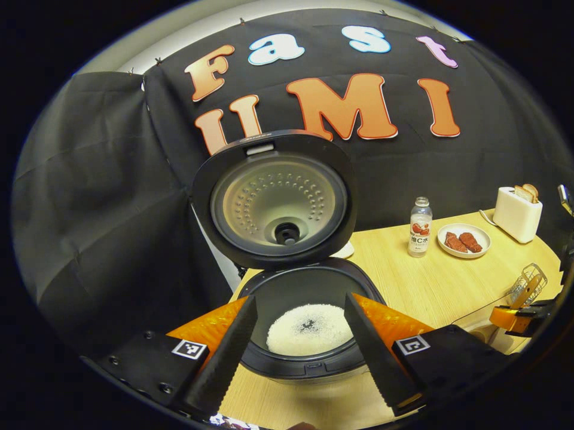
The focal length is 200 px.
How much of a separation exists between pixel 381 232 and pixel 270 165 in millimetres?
622

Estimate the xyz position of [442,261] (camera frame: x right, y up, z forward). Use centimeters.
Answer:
(46.3, -15.4, 41.6)

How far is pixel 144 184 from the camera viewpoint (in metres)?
0.643

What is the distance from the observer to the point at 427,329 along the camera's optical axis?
0.066 metres

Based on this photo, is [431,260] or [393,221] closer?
[431,260]

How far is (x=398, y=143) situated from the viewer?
552 millimetres

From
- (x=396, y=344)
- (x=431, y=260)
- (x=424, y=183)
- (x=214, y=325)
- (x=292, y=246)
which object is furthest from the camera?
(x=424, y=183)

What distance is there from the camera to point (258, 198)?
27.1 centimetres

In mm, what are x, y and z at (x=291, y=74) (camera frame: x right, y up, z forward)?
(10, 577, 514)

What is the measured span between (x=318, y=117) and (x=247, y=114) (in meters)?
0.276

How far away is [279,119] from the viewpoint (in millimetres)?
613

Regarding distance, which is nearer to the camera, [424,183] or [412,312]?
[412,312]

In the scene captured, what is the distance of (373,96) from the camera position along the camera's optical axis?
481 mm

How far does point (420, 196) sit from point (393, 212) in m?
0.143

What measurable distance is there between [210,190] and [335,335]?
12.92 inches

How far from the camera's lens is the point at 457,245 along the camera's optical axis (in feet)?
1.394

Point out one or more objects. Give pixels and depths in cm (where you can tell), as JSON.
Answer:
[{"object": "chopstick holder", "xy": [537, 276]}, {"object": "rice cooker", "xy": [308, 325], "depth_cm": 30.0}]

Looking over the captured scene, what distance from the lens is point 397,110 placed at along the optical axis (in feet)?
1.614
